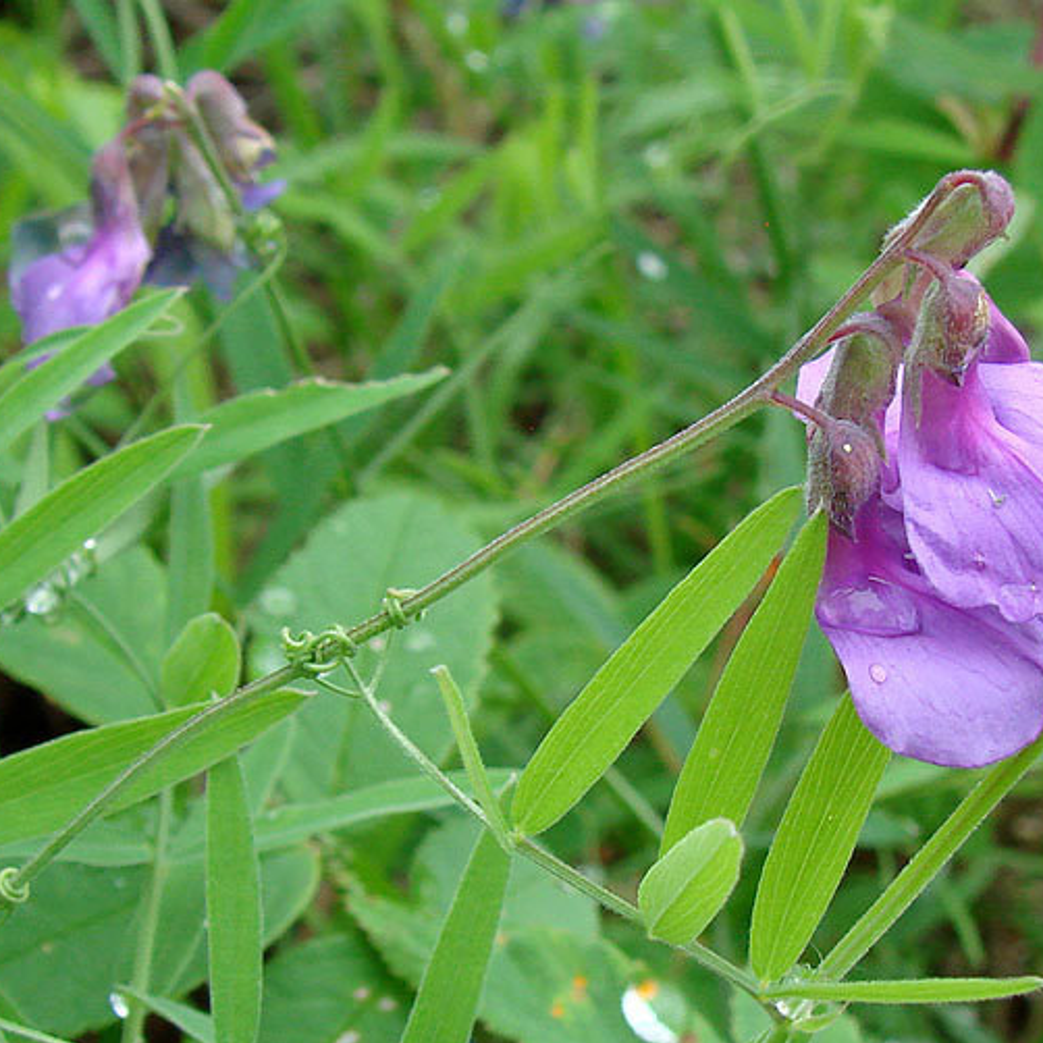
distance between the pea-like flower located at [956, 526] and the purple petal located at [929, 655]	0.7 cm
the purple petal located at [929, 655] max extent	1.4 cm
the green leaf located at [751, 697] z distance from camera	12.8 cm
